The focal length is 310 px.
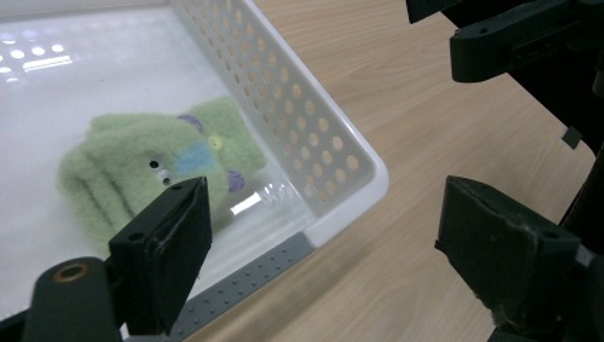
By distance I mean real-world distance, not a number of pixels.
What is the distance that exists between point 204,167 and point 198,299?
0.084 metres

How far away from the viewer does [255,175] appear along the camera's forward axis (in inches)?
9.40

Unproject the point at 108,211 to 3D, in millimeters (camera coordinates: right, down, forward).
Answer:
(-96, 20, 153)

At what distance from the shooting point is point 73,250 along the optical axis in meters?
0.177

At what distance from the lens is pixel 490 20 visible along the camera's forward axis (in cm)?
12.4

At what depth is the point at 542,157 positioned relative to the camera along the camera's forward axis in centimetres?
37.6

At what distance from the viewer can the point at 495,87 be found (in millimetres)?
426

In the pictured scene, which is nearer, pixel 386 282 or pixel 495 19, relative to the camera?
pixel 495 19

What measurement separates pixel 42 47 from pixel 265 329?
265 mm

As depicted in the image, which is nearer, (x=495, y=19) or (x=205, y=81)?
(x=495, y=19)

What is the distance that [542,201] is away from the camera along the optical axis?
0.335 metres

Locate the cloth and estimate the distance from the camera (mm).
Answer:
(148,167), 163 mm

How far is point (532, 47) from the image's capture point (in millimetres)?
124

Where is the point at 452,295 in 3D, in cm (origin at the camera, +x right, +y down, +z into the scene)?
(11.8, 9.8, 24.2)

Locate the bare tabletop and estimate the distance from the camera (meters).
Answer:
(399, 93), 0.351 meters

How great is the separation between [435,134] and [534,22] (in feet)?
0.736

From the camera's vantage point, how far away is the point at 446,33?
18.34 inches

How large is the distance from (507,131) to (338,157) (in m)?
0.302

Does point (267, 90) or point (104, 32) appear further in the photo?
point (104, 32)
